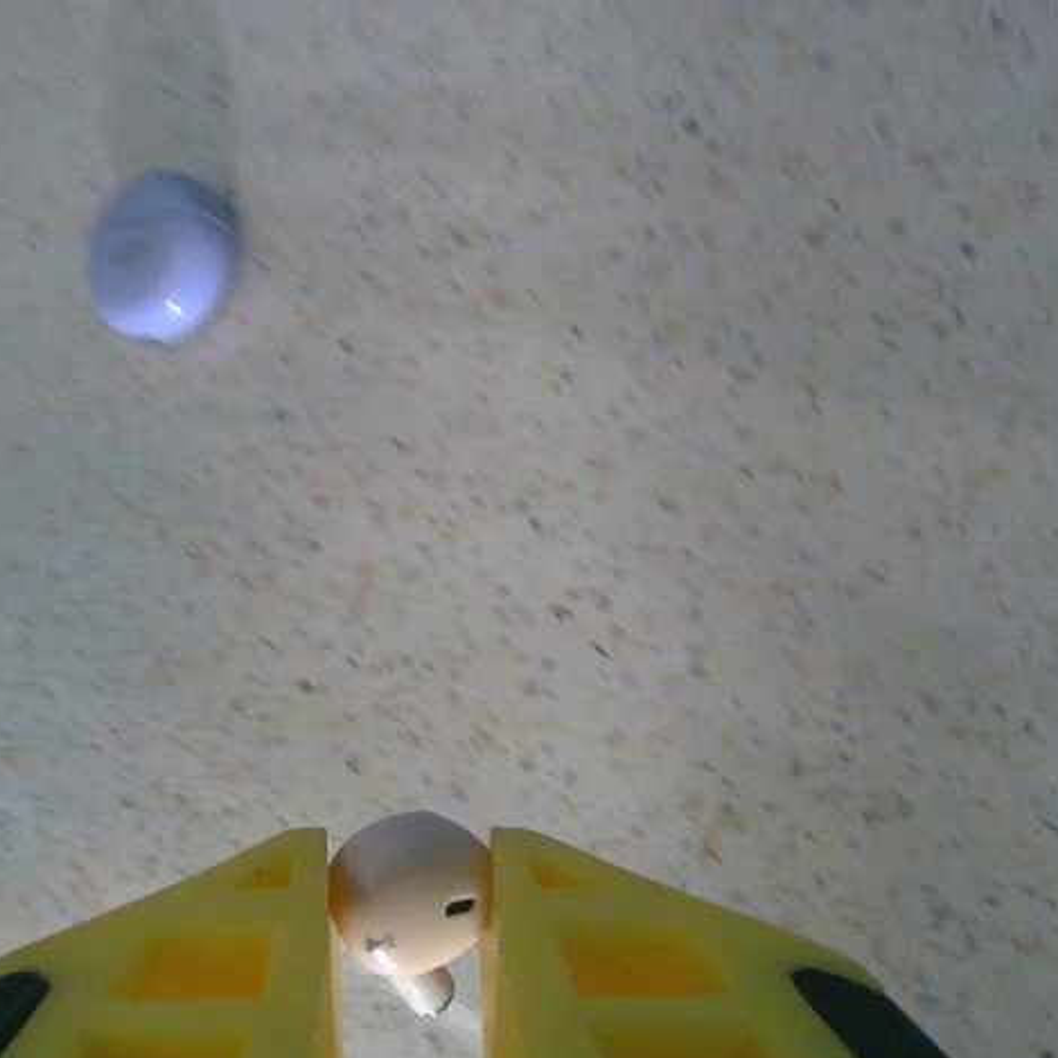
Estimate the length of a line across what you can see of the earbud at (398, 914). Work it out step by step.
True span ≈ 1.6 cm
Edges: (372, 973), (443, 817)
Apparent span = √((443 − 372)² + (973 − 817)²) = 171 px
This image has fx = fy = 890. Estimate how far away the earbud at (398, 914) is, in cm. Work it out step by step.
Depth = focal length × true span ÷ apparent span = 890 × 1.6 ÷ 171 = 8.3 cm
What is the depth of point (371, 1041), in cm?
20.7
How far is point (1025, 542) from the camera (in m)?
0.16
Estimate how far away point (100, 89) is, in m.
0.30
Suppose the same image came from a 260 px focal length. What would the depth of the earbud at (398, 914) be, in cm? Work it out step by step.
Depth = focal length × true span ÷ apparent span = 260 × 1.6 ÷ 171 = 2.4 cm
